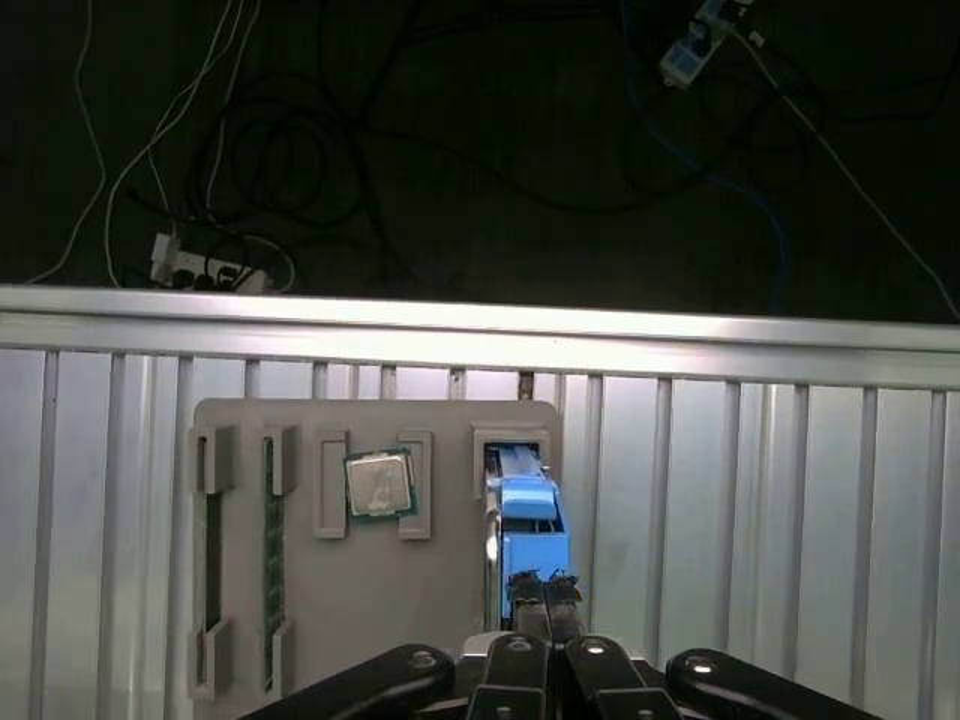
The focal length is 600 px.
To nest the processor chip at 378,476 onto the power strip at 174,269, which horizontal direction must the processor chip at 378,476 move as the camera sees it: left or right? Left.
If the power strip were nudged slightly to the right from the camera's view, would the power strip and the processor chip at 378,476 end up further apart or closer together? Closer together.
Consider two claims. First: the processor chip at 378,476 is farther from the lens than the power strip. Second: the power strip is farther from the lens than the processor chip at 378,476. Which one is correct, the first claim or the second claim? The second claim.
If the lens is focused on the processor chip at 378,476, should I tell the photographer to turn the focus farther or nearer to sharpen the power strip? Farther.
